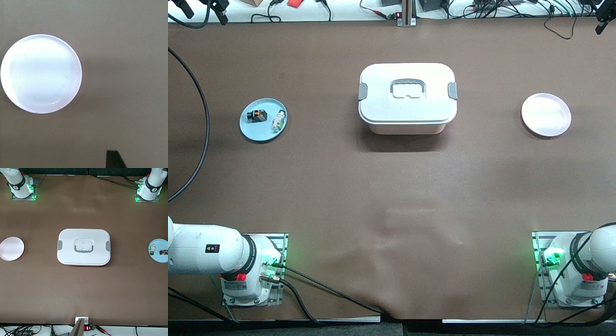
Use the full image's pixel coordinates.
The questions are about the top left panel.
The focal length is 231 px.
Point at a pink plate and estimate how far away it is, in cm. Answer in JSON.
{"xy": [41, 74], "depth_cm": 54.2}
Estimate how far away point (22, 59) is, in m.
0.534
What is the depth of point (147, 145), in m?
0.591
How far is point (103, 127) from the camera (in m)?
0.577
